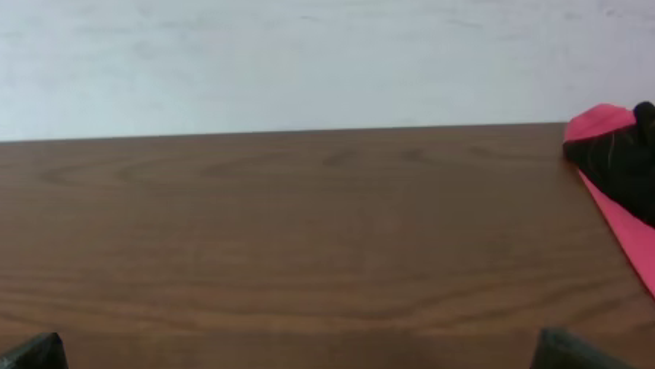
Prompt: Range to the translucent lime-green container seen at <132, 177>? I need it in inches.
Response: No translucent lime-green container in view.

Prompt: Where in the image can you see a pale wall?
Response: <272, 24>

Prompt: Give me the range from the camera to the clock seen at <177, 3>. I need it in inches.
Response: No clock in view.

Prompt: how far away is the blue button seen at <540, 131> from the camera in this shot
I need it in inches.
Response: Not in the image.

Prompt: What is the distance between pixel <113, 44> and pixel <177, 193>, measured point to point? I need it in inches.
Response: 8.3 inches.

